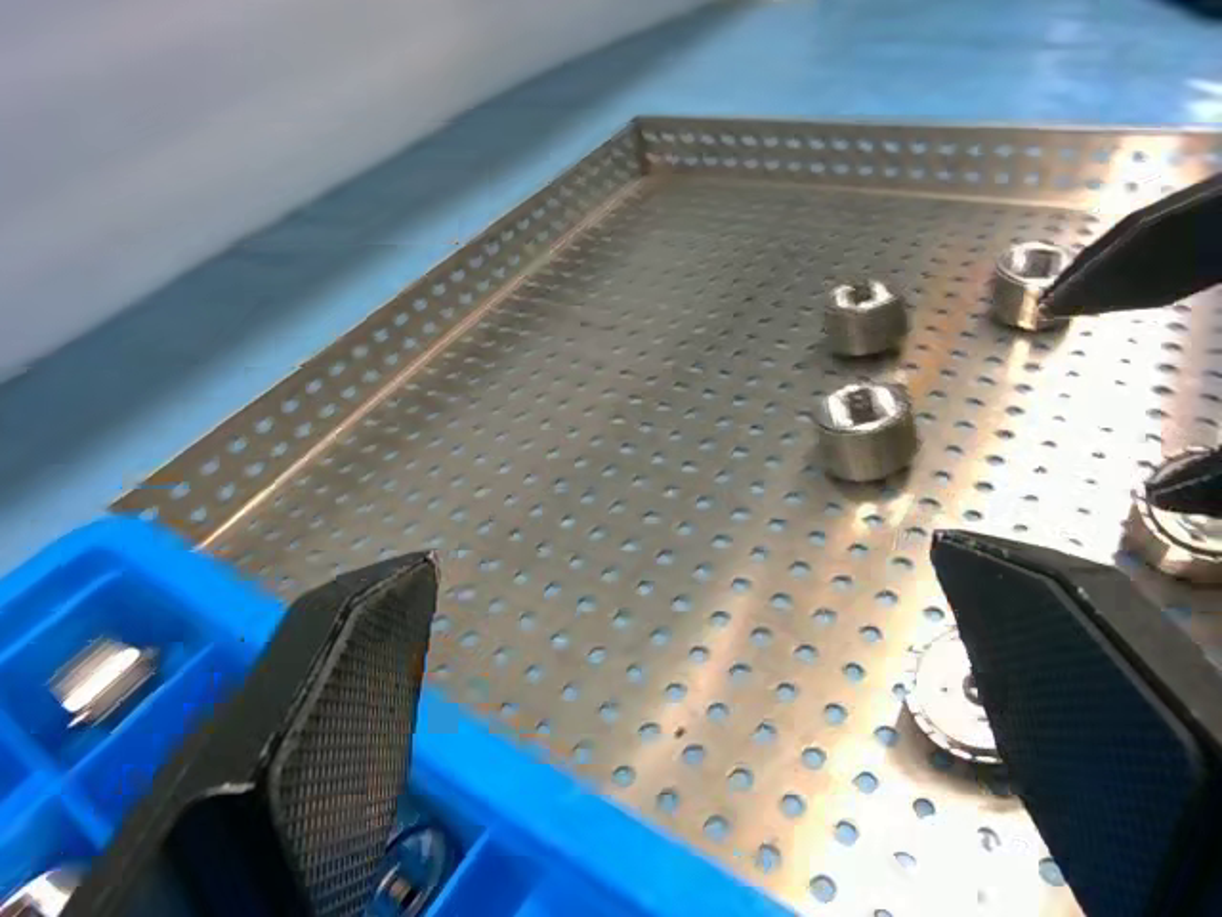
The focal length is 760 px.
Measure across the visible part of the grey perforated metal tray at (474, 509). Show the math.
Physical size: about 35.2 cm
Edges: (119, 501), (1117, 526)
Size in pixels = sqrt((1117 - 119)^2 + (526 - 501)^2) = 998 px
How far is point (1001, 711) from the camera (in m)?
0.09
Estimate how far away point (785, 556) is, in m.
0.25
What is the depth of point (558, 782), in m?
0.15
